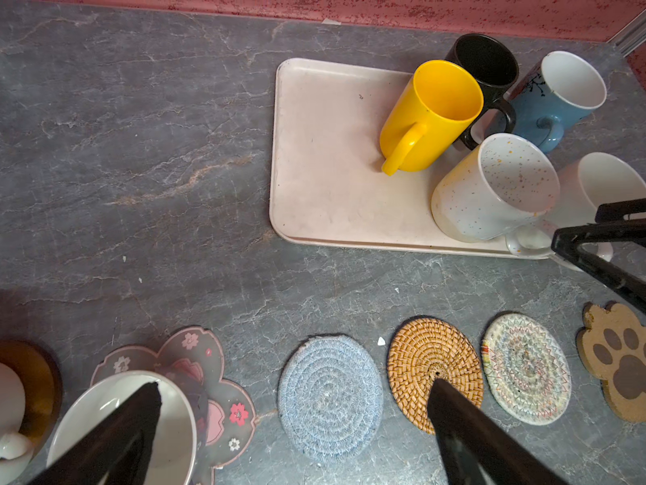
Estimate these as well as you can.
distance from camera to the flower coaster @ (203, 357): 0.259 m
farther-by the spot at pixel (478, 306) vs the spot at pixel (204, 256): 0.059 m
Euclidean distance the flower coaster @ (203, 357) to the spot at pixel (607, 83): 0.798 m
